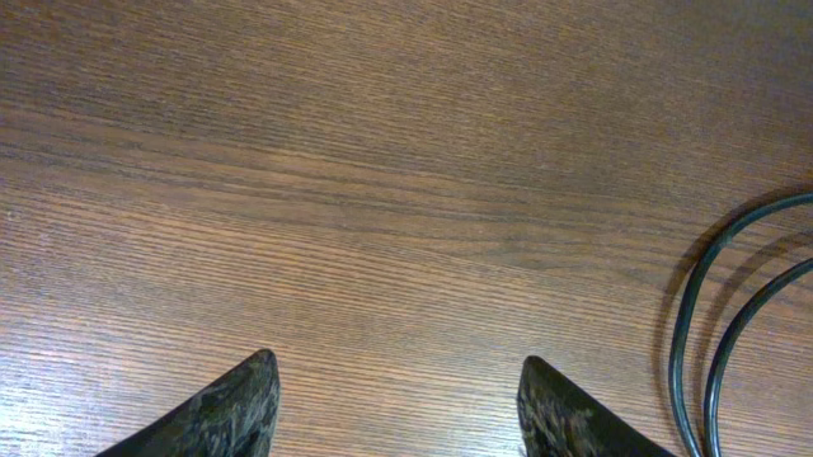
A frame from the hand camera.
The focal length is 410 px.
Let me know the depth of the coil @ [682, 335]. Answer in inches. 8.0 in.
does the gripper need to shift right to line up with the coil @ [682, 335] Yes.
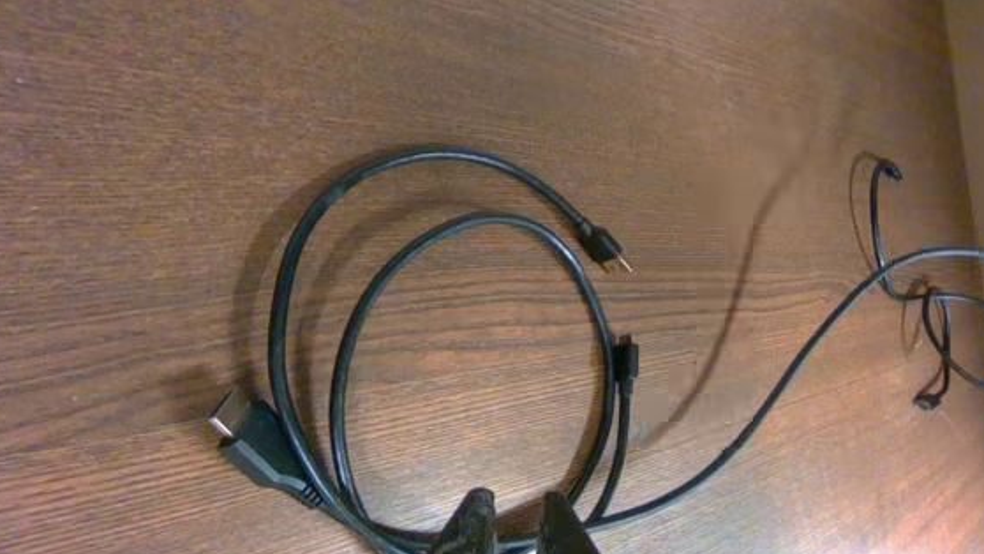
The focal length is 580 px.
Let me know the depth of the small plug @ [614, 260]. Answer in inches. 12.6 in.
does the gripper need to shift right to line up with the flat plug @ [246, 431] No.
